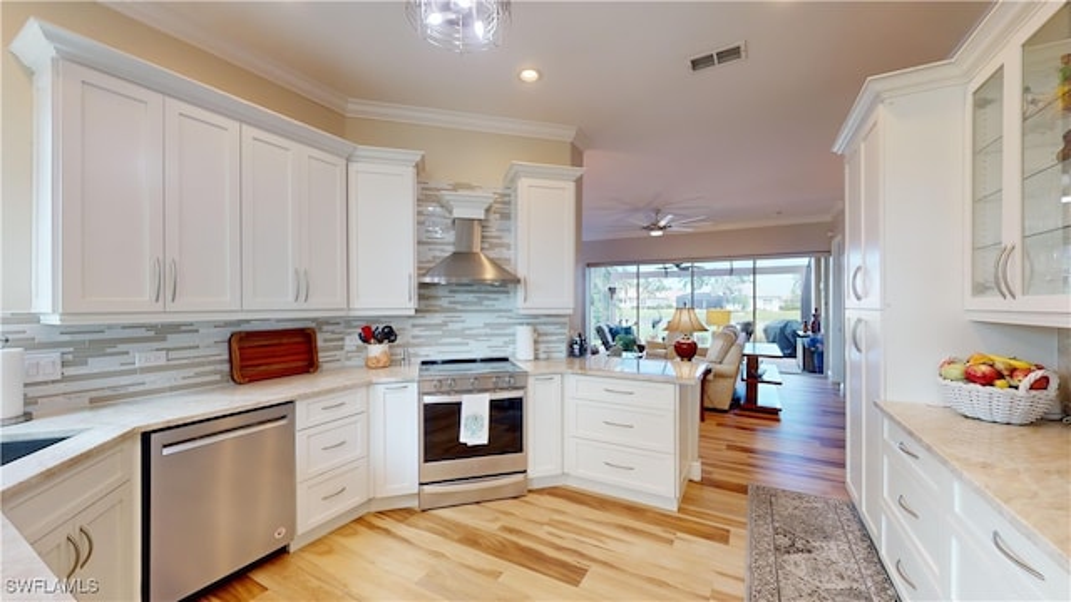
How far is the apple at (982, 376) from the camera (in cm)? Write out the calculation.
Endpoints: (964, 375), (1000, 375)
True span: about 14.5 cm
Span in the image = 1000 - 964 = 36 px
Focal length: about 410 px
Depth = focal length * true span / span in the image = 410 * 14.5 / 36 = 165.1 cm
